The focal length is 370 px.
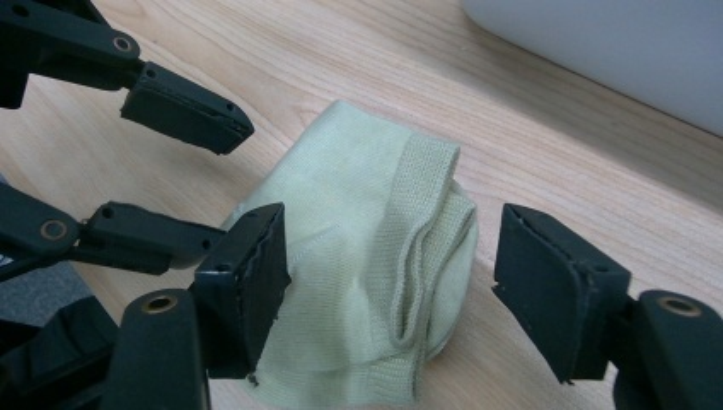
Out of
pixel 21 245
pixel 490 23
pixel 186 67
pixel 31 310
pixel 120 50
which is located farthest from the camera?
pixel 31 310

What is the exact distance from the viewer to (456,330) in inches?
5.14

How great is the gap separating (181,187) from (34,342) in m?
0.21

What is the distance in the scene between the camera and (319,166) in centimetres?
14.0

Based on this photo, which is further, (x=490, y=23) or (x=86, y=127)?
(x=86, y=127)

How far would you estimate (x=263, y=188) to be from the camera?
0.14 metres

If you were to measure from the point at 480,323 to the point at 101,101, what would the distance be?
0.772 feet

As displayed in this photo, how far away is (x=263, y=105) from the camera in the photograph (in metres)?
0.18

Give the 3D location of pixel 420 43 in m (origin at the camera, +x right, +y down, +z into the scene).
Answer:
(0.028, -0.076, 0.174)

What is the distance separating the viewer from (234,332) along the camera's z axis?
0.06m

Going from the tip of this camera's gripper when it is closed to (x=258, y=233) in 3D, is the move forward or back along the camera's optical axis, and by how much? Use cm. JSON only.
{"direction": "back", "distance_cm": 3.5}

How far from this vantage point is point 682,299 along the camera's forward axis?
6.3 centimetres

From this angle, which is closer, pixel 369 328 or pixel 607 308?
pixel 607 308

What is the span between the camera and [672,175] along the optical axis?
0.13 meters

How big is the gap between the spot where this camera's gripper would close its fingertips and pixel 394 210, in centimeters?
1.1

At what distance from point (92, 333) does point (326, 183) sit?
0.744 feet

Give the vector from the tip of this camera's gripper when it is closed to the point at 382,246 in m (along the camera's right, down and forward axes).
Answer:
(-0.002, 0.007, 0.009)

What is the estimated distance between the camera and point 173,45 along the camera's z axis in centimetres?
21.7

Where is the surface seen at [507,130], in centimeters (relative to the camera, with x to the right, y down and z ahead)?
(5.9, -3.0, 15.0)

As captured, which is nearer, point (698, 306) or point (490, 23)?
point (698, 306)

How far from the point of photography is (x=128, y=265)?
0.11 metres

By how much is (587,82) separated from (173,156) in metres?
0.19

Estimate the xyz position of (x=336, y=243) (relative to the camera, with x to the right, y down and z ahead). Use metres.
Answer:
(-0.008, 0.013, 0.130)

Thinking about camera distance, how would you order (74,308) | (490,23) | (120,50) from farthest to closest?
(74,308), (490,23), (120,50)

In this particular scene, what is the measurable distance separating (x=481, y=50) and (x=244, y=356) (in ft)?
0.52

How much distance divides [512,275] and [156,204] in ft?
0.54

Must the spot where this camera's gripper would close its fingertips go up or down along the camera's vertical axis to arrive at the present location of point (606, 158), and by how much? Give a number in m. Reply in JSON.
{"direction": "up", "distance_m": 0.024}
